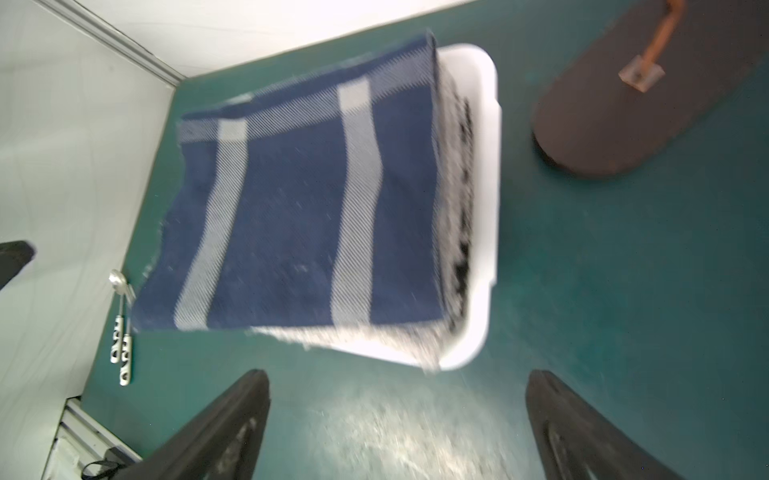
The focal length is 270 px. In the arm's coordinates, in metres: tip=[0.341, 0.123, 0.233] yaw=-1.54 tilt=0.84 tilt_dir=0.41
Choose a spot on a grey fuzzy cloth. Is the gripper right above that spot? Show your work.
Grey fuzzy cloth: at (420, 339)
Spot straight below the gripper: (455, 358)
Offset right in the image ≈ -0.022 m
Offset up in the image ≈ 0.013 m
Image right, in the arm's axes = (cos(yaw), sin(yaw)) = (cos(-1.54), sin(-1.54)) = (0.031, -1.000)
Image up, in the arm's axes = (-sin(yaw), cos(yaw)) = (1.000, 0.031)
Move = offset right * image right + offset up * image up = -0.022 * (0.031, -1.000) + 0.013 * (1.000, 0.031) = (0.012, 0.022) m
New position = tip + move = (0.341, 0.123) + (0.012, 0.022) = (0.353, 0.145) m
Length of the move = sqrt(0.012^2 + 0.022^2) = 0.025 m
Lined up (within 0.02 m)? 0.025 >= 0.02, so no
